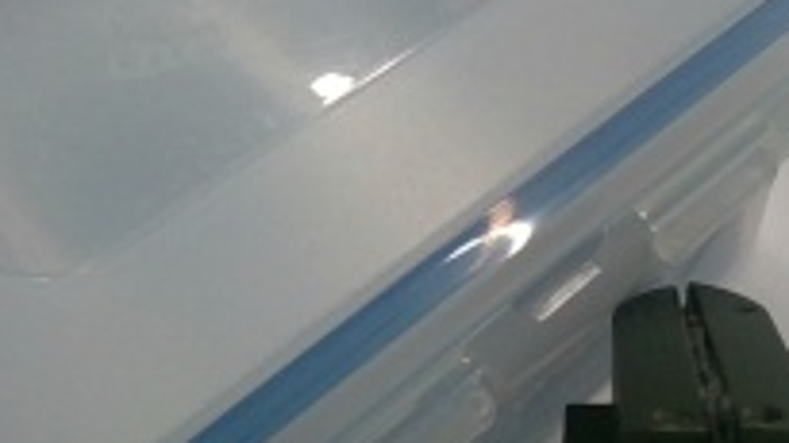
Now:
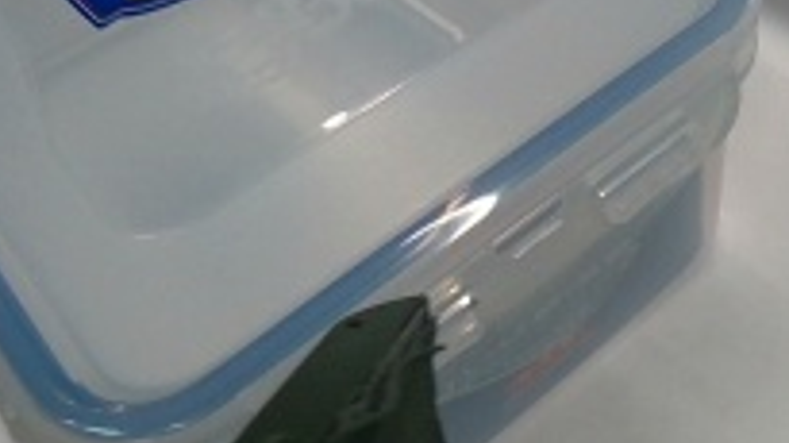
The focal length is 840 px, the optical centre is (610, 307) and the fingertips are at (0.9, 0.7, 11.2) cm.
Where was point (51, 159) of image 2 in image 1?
out of view
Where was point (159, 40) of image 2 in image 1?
out of view
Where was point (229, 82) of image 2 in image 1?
[151, 51]
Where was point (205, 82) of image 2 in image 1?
[118, 50]
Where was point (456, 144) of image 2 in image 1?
[472, 147]
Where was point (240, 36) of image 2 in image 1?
out of view
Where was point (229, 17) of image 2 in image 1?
out of view
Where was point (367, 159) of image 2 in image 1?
[344, 169]
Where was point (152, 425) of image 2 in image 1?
out of view
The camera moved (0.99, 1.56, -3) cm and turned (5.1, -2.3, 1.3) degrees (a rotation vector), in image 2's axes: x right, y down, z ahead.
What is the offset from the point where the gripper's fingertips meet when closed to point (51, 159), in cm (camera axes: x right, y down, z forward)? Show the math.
Match in image 1: out of view, so can't triangulate
Depth by eye ≈ 12.3 cm
Right of the camera = (x - centre x) · depth / focal length = (51 - 610) · 12.3 / 840 = -8.2 cm
Down from the camera = (y - centre y) · depth / focal length = (159 - 307) · 12.3 / 840 = -2.2 cm
From the fingertips = (right, down, depth) - fingertips = (-8.2, -2.2, 12.3) - (0.9, 0.7, 11.2) = (-9.1, -2.9, 1.1) cm
Between the fingers? no
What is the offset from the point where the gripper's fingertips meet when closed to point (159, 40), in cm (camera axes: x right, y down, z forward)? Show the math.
Match in image 1: out of view, so can't triangulate
Depth by eye ≈ 13.6 cm
Right of the camera = (x - centre x) · depth / focal length = (159 - 610) · 13.6 / 840 = -7.3 cm
Down from the camera = (y - centre y) · depth / focal length = (40 - 307) · 13.6 / 840 = -4.3 cm
From the fingertips = (right, down, depth) - fingertips = (-7.3, -4.3, 13.6) - (0.9, 0.7, 11.2) = (-8.2, -5.0, 2.4) cm
Between the fingers? no
